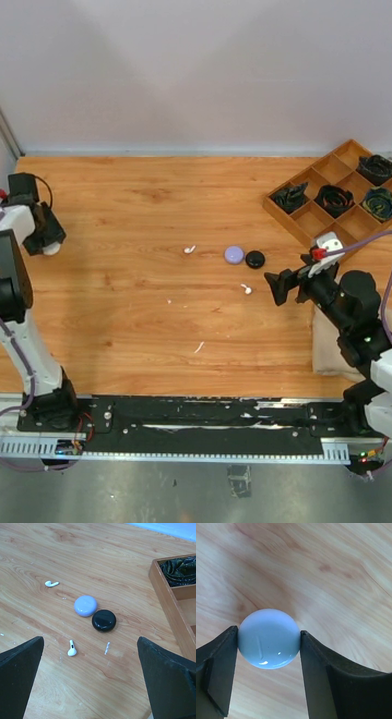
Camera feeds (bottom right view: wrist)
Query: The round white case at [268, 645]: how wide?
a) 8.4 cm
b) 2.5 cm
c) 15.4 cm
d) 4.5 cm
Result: d
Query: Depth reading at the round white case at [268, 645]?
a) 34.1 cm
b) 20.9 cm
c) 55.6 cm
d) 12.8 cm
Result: d
